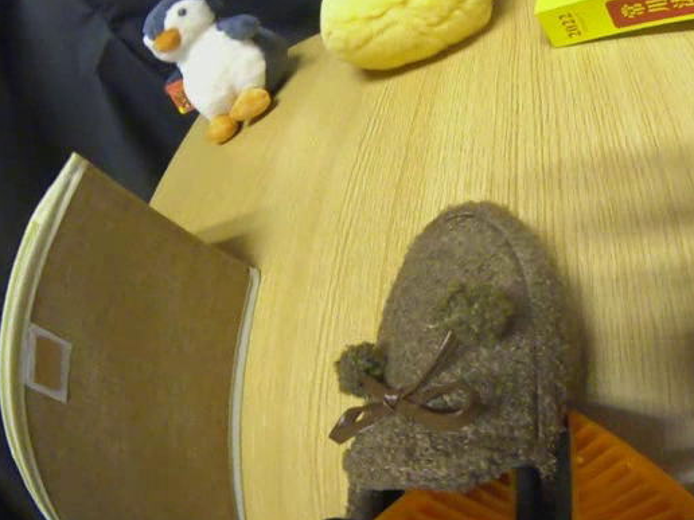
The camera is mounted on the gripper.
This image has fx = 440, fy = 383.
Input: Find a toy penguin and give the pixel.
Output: [211, 61]
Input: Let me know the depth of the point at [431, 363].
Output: Approx. 0.137 m.
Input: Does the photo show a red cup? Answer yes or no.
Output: No.
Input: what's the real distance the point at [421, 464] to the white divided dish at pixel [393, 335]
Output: This photo doesn't show any white divided dish.
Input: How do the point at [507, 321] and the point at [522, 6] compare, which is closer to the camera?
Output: The point at [507, 321].
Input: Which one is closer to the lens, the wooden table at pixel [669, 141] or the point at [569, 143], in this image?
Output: The wooden table at pixel [669, 141].
